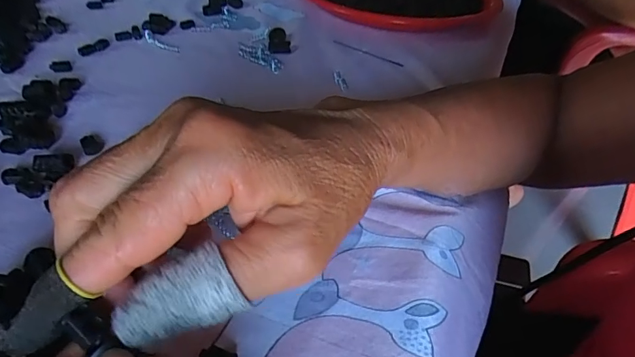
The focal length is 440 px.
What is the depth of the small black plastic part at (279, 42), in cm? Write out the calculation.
Opposite edges: (279, 27), (279, 53)
Actual size ≈ 2.7 cm
Apparent size = 53 − 27 = 26 px
Distance from the camera = focal length × actual size / apparent size = 440 × 2.7 / 26 = 45.7 cm
